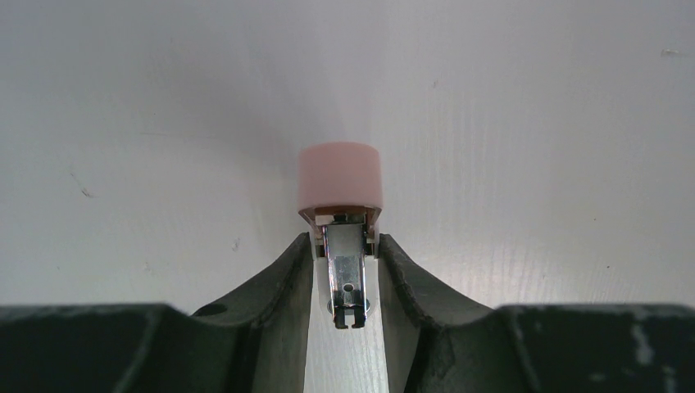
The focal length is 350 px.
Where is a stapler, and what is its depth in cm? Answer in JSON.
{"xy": [340, 187], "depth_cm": 13.0}
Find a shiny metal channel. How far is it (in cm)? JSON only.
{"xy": [346, 274], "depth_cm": 14.6}
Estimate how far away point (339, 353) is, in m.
0.215
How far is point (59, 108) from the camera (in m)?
0.150
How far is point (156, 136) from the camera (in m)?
0.158
